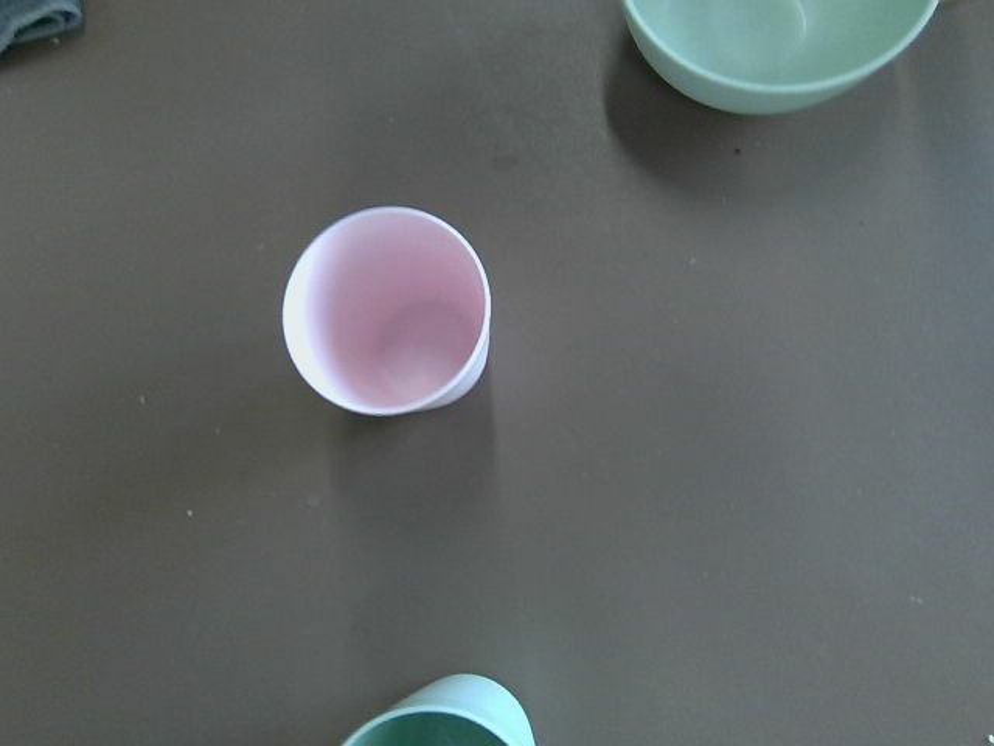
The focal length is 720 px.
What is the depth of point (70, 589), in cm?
33.6
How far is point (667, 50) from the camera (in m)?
0.289
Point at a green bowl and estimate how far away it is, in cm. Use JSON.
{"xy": [740, 55], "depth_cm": 33.8}
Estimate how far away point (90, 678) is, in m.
0.329
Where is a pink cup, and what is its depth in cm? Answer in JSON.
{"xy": [389, 291], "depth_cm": 32.3}
